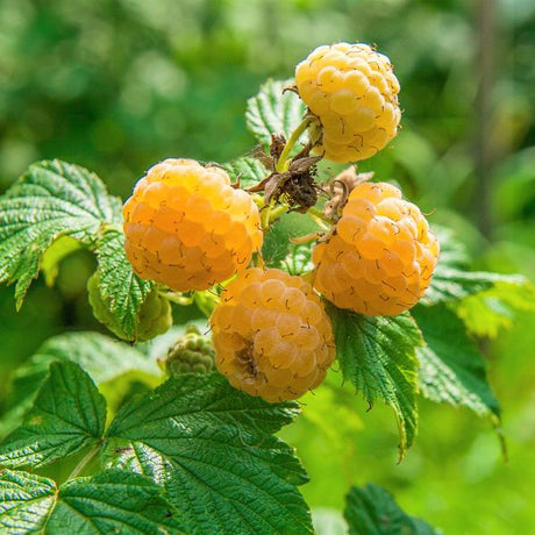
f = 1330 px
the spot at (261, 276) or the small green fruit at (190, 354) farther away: The small green fruit at (190, 354)
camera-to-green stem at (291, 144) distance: 18.9 cm
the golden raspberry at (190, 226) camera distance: 17.7 cm
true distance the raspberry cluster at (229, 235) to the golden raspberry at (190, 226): 0.5 cm
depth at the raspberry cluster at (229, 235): 17.7 cm
